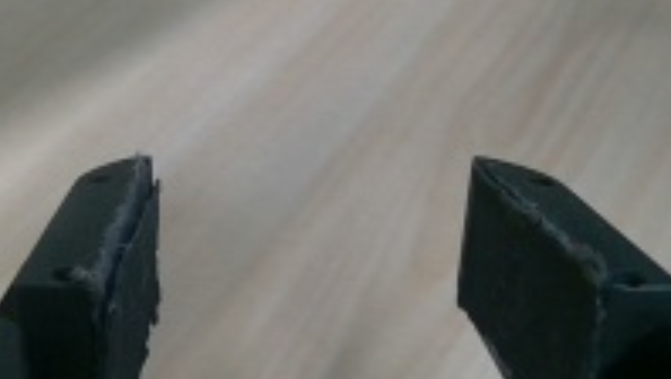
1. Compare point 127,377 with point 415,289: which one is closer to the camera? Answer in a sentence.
Pretty sure it's point 127,377.
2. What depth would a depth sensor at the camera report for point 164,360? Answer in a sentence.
It's roughly 15.7 cm from the lens.
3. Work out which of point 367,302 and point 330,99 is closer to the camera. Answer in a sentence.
I'd say point 367,302.
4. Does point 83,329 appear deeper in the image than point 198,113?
No
